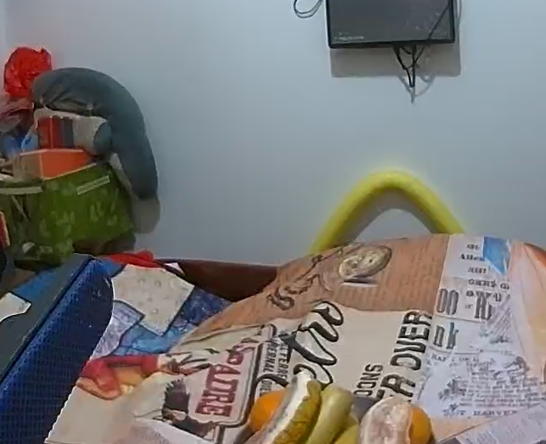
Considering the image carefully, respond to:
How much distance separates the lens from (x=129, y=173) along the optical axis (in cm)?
188.0

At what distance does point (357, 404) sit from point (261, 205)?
1.357 metres

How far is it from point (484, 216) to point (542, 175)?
0.758 ft

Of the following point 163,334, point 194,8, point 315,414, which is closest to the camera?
point 315,414

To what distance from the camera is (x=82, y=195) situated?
1.766 metres

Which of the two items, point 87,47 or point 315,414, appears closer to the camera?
point 315,414

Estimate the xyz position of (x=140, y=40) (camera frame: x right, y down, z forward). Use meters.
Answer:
(-0.507, -0.657, 1.837)

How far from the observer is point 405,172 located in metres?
1.657

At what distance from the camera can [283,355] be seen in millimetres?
675

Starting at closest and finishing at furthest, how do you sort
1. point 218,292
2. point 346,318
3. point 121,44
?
1. point 346,318
2. point 218,292
3. point 121,44

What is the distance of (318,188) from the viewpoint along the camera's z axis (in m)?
1.777

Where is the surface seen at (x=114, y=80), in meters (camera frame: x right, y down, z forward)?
(-0.592, -0.498, 1.821)

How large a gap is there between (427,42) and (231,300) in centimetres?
91.8

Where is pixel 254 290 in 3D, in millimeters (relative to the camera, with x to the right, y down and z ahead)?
(-45, 162, 1227)

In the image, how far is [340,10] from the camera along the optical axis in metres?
1.485

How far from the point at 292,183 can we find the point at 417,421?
4.546ft

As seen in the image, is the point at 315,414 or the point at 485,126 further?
the point at 485,126

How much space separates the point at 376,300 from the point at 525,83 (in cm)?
104.0

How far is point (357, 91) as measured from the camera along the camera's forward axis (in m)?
1.627

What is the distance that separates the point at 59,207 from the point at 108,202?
241 mm

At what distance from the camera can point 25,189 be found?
166.3 cm

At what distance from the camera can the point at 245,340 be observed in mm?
763

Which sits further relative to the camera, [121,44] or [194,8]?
[121,44]
